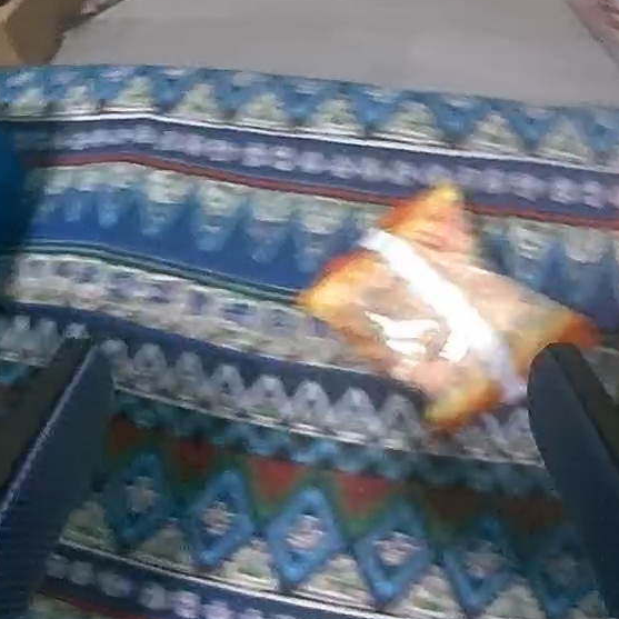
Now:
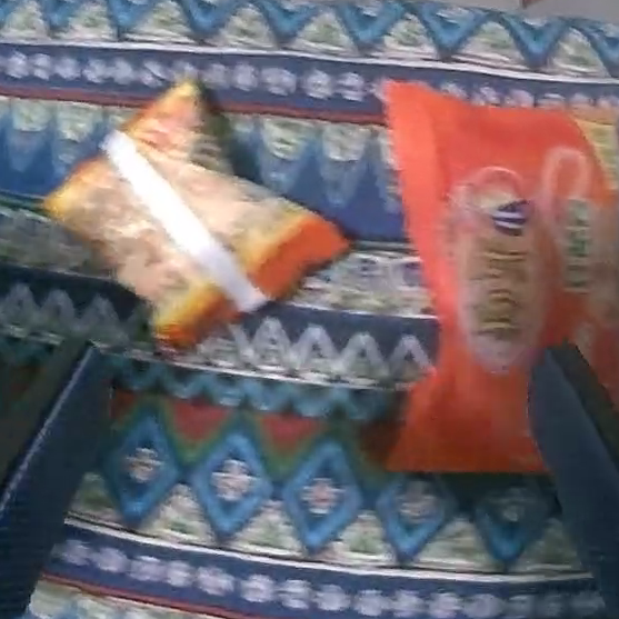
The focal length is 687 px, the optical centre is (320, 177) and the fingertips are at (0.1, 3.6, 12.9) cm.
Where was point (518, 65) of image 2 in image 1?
out of view
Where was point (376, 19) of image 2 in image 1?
[609, 129]
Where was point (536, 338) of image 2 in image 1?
out of view
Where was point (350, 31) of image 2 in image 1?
[588, 141]
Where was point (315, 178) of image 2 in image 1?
[558, 278]
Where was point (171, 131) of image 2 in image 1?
[448, 234]
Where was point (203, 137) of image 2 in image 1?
[476, 240]
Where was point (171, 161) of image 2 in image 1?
[455, 264]
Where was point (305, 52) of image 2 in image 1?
[549, 160]
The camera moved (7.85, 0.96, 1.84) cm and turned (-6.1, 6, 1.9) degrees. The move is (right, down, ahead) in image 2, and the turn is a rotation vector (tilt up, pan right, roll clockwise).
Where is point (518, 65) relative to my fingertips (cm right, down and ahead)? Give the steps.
Same point in image 1: out of view, so can't triangulate
Estimated depth ~ 28.3 cm
Right of the camera ~ 8.5 cm
Down from the camera ~ -4.8 cm
From the fingertips = (right, down, depth) - fingertips = (8.5, -4.8, 28.3) - (0.1, 3.6, 12.9) = (8.4, -8.4, 15.4) cm
Would closing now pinch that exact spot? no
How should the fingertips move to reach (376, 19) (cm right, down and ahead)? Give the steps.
Same point in image 1: (609, 129)
Lens distortion: too large to triangulate
Estimated depth ~ 29.4 cm
Right of the camera ~ 2.5 cm
Down from the camera ~ -6.9 cm
From the fingertips = (right, down, depth) - fingertips = (2.5, -6.9, 29.4) - (0.1, 3.6, 12.9) = (2.4, -10.5, 16.5) cm
Would closing now pinch that exact spot? no
